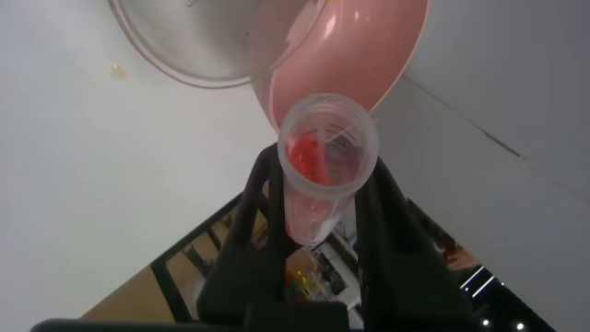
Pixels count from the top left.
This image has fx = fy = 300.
[request] I'd like the distance from the camera to pixel 487,58.
[reply] 298 millimetres
[request] Could you estimate how far pixel 64,17 is from the camera?
[reply] 155 millimetres
[request] Is the distance from the camera to pixel 554,86 smaller than the distance from the camera to pixel 539,306? Reply YES or NO.
[reply] YES
[request] I'd like the distance from the camera to pixel 380,66.
[reply] 273 millimetres
[request] Looking at this photo, is pixel 450,298 farther from the camera than pixel 253,138? Reply YES or NO.
[reply] NO
[request] Not the pixel distance, the real one: how far is pixel 539,306 from pixel 253,138?
[reply] 486 millimetres
